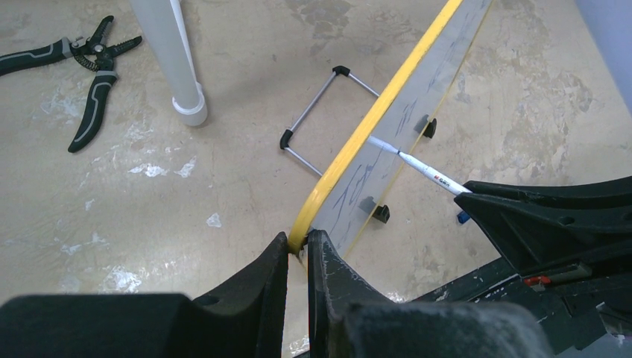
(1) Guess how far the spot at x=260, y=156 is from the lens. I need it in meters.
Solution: 0.405
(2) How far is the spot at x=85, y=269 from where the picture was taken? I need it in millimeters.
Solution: 333
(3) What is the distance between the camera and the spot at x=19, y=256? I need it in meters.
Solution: 0.322
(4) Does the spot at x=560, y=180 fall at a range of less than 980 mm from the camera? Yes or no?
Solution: yes
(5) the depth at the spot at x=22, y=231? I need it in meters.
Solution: 0.327
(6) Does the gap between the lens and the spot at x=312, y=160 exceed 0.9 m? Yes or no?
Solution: no
